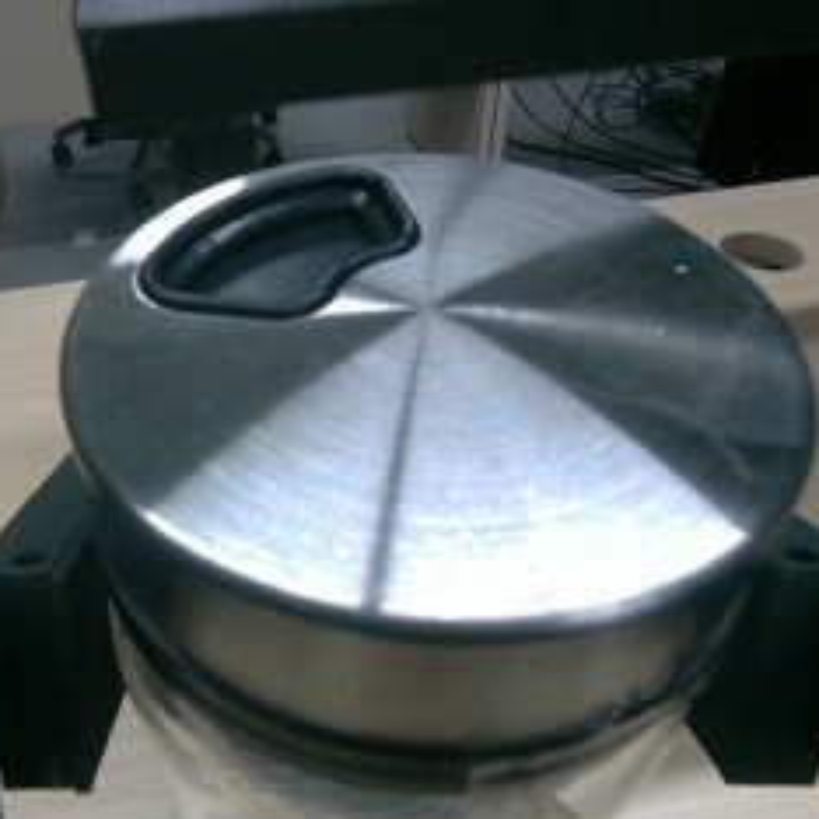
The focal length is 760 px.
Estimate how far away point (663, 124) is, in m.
1.944
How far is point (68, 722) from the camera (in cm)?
7.6
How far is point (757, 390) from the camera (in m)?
0.066
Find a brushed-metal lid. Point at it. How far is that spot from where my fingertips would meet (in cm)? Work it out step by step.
Where the fingertips would meet: at (383, 471), depth ≈ 11.4 cm
Brushed-metal lid: at (446, 460), depth ≈ 6.2 cm
Ahead = object depth - fingertip depth = 6.2 - 11.4 = -5.2 cm
Right of the fingertips ≈ 0.1 cm
Down from the fingertips ≈ -0.4 cm
Total distance = sqrt(ahead^2 + right^2 + down^2) = sqrt((-5.2)^2 + 0.1^2 + (-0.4)^2) = 5.2 cm
